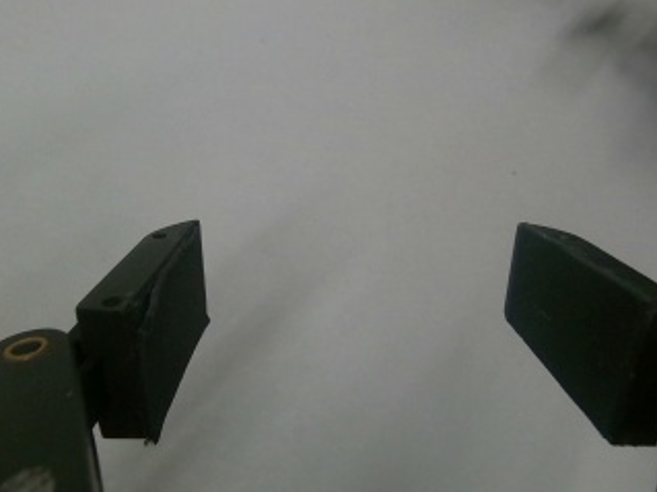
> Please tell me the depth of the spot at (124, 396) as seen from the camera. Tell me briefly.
Maybe 0.070 metres.
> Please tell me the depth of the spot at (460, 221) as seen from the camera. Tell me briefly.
Maybe 0.206 metres.
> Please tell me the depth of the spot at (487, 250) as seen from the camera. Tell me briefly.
Maybe 0.203 metres.
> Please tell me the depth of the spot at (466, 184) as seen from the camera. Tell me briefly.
Maybe 0.217 metres.
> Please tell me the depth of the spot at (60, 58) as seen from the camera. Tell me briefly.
Maybe 0.177 metres.
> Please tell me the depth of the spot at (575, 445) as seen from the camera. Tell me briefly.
Maybe 0.176 metres.
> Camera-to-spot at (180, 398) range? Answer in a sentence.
It's 0.140 metres away.
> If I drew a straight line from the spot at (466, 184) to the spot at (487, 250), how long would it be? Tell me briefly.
Estimated: 0.035 metres.
